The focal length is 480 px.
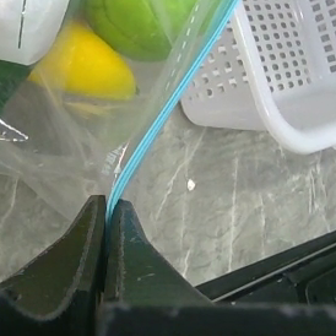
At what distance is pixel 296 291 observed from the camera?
418 millimetres

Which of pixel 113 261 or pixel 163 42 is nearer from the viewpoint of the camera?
pixel 113 261

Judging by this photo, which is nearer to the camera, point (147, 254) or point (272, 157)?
point (147, 254)

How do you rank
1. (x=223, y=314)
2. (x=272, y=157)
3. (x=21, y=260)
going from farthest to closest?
(x=272, y=157) → (x=21, y=260) → (x=223, y=314)

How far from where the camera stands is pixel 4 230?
10.64 inches

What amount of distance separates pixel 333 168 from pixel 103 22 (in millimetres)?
360

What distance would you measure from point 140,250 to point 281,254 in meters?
0.337

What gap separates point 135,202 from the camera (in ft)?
1.086

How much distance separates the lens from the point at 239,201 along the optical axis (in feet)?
1.299

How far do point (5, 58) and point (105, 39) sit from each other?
0.170 ft

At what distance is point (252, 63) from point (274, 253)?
20.3cm

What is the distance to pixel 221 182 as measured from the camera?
15.20 inches

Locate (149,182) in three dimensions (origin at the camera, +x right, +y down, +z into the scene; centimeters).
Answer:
(-1.4, 1.0, 34.1)

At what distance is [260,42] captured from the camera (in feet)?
1.427

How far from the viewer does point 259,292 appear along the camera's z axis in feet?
1.275

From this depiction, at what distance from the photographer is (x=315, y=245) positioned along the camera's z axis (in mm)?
448

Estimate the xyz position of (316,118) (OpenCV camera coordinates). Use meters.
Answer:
(0.101, -0.034, 0.334)
